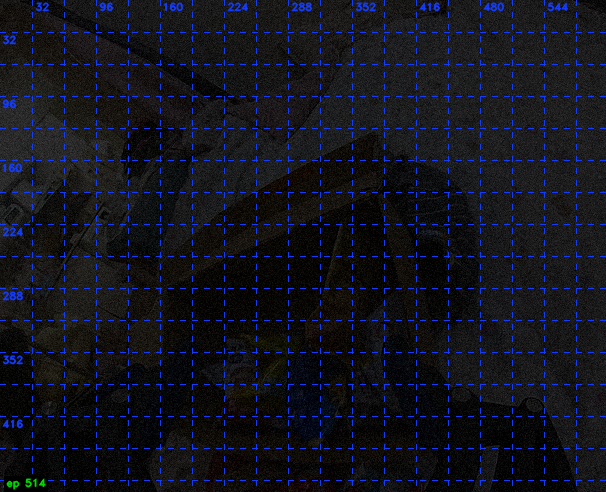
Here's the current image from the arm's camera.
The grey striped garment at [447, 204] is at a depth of 26 centimetres.
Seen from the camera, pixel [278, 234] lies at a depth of 24 centimetres.
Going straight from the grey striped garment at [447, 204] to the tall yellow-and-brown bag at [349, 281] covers 14 centimetres.
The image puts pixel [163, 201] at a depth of 66 centimetres.
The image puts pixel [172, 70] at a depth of 90 centimetres.
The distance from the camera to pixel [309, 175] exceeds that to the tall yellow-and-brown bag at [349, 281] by 17 centimetres.
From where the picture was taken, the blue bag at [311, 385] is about 20 centimetres away.
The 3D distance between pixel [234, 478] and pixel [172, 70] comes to 130 centimetres.
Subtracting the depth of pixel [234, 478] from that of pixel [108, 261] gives 205 centimetres.
